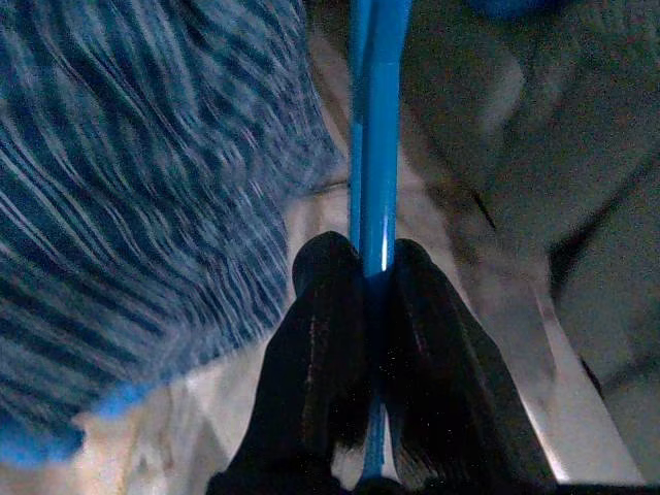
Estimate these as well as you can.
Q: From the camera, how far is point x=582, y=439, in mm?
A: 729 mm
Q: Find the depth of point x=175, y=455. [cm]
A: 73.2 cm
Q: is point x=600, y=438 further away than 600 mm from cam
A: yes
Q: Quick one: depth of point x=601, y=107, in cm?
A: 53.5 cm
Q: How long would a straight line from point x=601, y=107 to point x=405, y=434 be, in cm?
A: 60.9 cm
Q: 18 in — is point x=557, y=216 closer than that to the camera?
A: no
